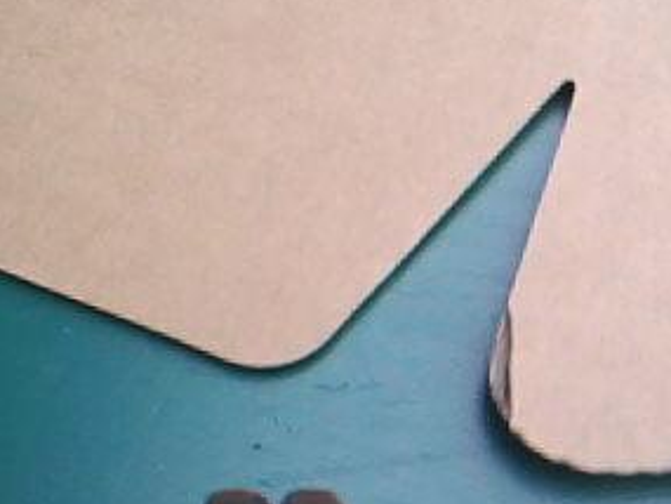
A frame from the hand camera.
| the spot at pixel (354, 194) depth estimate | 26.9 cm |
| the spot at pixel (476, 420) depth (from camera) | 24.6 cm |
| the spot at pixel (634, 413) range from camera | 24.4 cm |
